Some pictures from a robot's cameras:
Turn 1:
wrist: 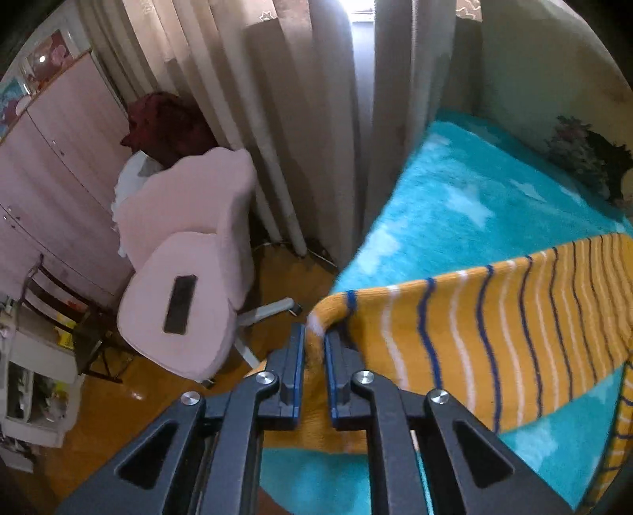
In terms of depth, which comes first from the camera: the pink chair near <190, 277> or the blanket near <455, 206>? The blanket
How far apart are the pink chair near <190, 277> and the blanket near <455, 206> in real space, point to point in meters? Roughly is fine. 0.59 m
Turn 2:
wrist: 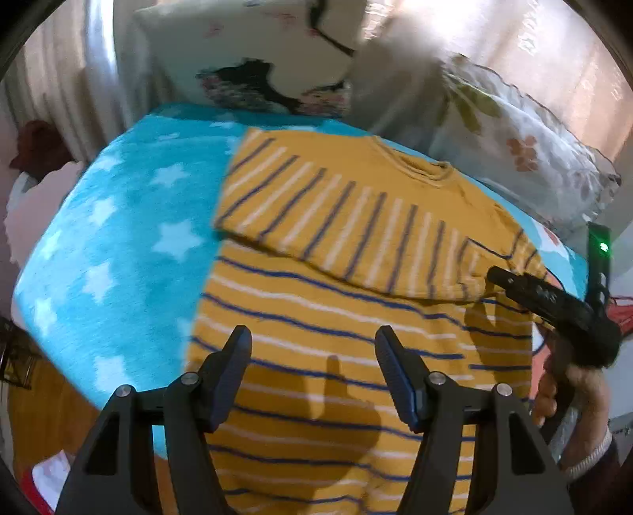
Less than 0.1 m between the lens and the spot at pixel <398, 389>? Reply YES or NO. YES
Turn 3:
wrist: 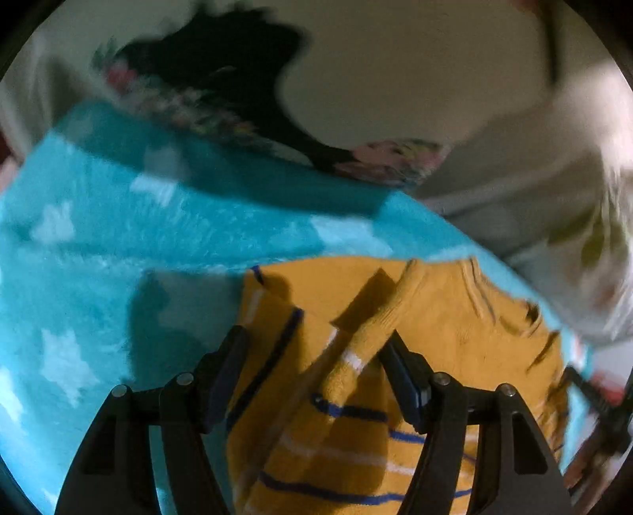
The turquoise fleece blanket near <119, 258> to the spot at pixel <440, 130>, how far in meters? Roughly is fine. 0.21 m
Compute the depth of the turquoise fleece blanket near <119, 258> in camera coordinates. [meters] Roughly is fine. 0.12 m
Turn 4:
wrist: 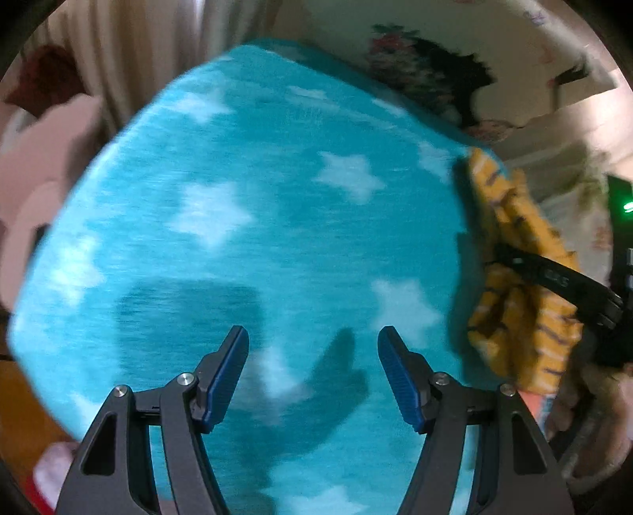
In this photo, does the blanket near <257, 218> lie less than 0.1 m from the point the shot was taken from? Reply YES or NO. NO
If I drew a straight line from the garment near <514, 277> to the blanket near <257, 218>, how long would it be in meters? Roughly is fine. 0.21 m
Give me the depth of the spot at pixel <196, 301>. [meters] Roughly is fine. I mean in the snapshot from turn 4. 0.13 m
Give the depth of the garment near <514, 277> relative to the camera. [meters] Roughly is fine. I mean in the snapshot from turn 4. 0.16 m
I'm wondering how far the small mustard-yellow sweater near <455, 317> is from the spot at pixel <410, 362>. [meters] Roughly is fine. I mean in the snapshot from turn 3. 0.10 m
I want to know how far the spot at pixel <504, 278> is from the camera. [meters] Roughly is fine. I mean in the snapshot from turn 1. 0.13 m
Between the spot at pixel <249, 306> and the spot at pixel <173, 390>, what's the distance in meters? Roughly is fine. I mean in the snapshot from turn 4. 0.08 m
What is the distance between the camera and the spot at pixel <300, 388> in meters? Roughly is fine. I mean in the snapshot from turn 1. 0.08 m
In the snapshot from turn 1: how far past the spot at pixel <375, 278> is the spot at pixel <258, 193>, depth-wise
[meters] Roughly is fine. 0.59 m
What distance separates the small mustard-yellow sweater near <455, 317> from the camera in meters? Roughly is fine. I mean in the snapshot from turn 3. 0.15 m
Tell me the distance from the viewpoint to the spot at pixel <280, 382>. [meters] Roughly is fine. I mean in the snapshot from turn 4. 0.13 m
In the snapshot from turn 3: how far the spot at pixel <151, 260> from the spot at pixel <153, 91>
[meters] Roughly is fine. 0.11 m
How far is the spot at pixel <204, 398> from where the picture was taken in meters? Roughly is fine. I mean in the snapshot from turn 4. 0.06 m
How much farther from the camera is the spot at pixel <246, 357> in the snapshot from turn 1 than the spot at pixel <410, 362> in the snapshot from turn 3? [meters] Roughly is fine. 0.69 m
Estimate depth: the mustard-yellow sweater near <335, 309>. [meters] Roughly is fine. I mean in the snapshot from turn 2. 0.20 m
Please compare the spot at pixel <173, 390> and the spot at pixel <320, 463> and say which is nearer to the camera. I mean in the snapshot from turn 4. The spot at pixel <173, 390>
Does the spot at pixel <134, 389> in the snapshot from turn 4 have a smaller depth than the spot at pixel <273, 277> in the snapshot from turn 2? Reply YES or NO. YES
